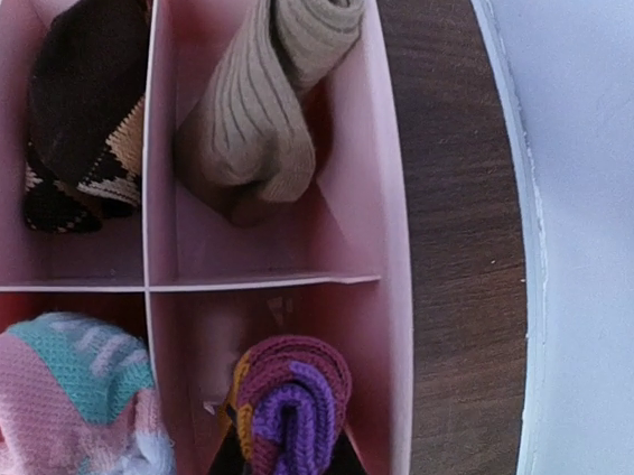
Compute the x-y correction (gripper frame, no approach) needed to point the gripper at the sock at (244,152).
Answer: Left by 1.3 cm and up by 5.9 cm
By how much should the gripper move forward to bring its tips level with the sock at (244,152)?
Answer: 5.0 cm
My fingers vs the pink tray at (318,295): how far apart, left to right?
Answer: Right by 1.2 cm
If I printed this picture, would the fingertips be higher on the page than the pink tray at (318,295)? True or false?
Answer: False
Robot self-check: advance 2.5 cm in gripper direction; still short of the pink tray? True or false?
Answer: True
